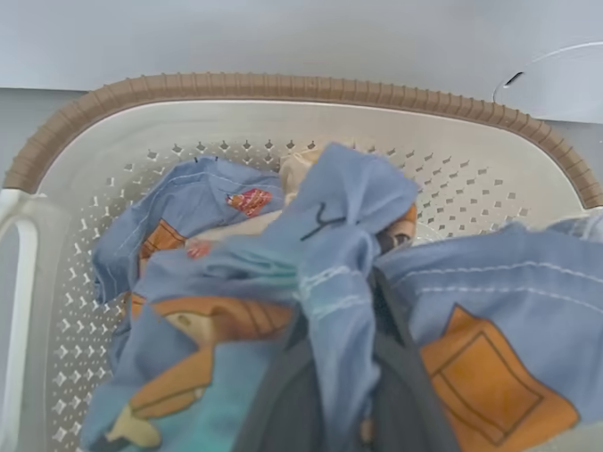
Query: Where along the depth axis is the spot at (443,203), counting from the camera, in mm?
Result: 314
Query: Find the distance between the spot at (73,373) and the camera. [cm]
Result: 22.4
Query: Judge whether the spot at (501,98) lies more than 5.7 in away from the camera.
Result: Yes
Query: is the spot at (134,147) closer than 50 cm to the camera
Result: Yes
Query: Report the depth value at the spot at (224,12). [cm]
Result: 23.8
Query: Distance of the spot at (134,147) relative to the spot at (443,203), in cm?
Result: 20.8
